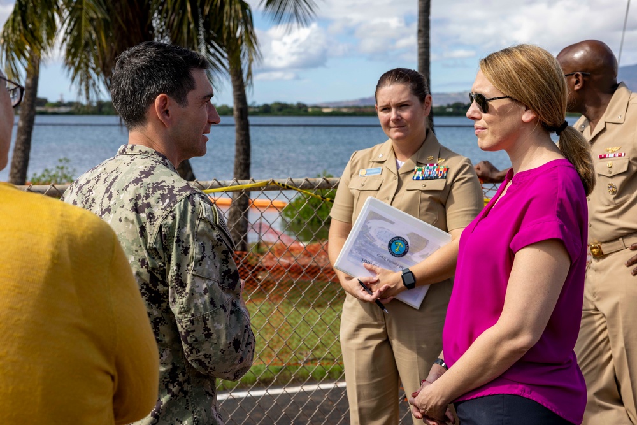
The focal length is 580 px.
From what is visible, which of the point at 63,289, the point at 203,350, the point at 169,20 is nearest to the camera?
the point at 63,289

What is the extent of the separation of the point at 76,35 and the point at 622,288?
850cm

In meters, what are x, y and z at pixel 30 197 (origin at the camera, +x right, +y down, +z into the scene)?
(-0.56, -0.03, 1.13)

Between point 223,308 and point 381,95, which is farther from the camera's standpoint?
point 381,95

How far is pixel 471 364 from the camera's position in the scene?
6.33ft

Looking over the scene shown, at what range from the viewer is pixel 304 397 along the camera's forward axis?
450 cm

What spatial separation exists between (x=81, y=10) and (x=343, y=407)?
7293 millimetres

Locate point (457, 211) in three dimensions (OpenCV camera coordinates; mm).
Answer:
(716, -7, 3010)

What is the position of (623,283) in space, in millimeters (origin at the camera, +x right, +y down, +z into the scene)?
(1737, 406, 3311)

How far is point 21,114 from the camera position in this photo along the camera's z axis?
1282cm

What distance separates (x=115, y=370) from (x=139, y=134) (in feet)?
3.04

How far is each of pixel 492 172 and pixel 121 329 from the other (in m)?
3.02

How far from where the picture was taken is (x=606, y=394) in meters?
3.47

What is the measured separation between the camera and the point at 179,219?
1.73 meters

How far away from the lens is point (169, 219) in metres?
1.74

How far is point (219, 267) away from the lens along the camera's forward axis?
5.80 ft

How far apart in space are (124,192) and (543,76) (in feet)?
4.69

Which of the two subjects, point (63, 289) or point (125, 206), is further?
point (125, 206)

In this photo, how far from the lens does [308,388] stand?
15.2ft

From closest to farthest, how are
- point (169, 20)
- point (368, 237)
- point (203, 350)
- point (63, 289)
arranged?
point (63, 289), point (203, 350), point (368, 237), point (169, 20)

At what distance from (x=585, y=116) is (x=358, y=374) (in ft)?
7.01

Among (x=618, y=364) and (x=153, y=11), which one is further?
(x=153, y=11)

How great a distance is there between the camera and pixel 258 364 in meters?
5.25
